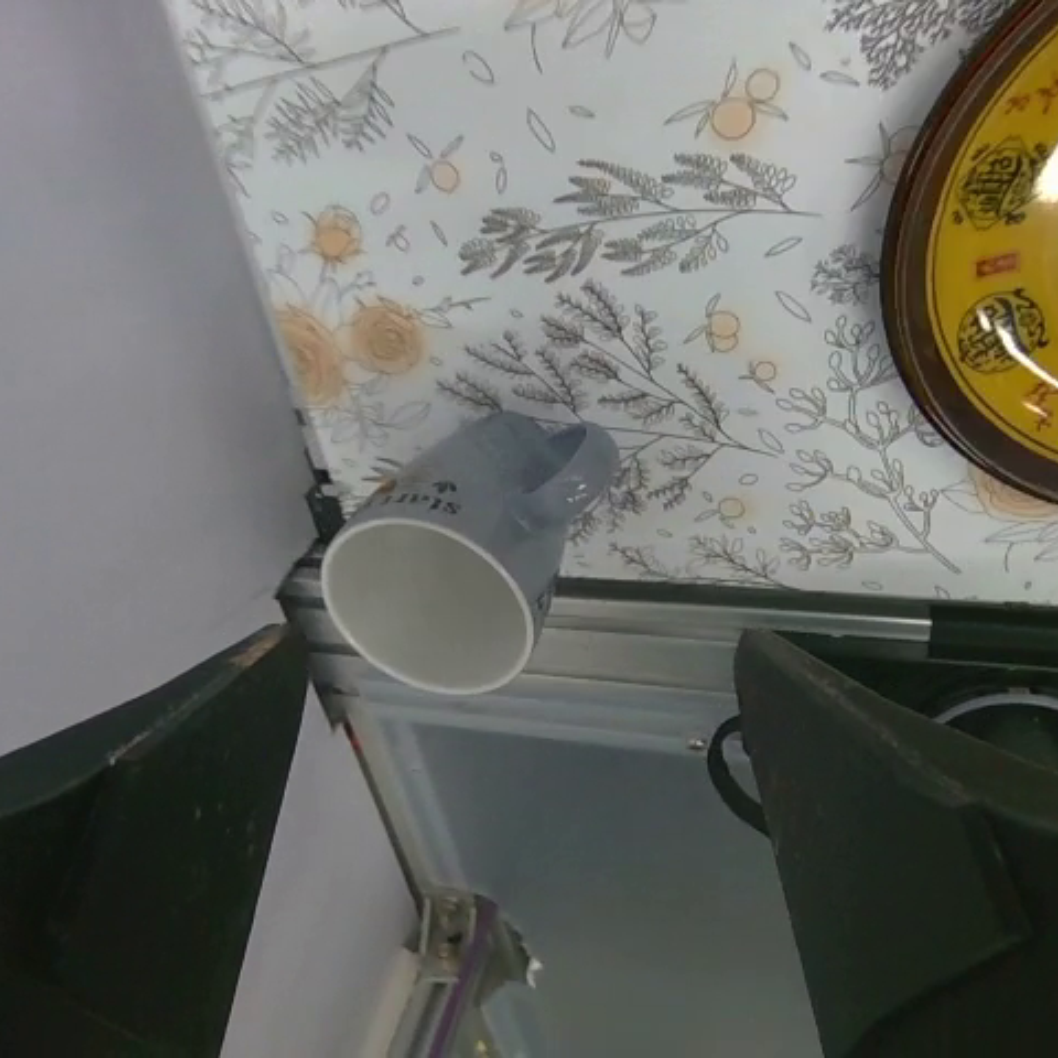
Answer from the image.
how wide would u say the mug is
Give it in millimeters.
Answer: 60
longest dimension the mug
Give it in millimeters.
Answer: 99
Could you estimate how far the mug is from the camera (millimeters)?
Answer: 274
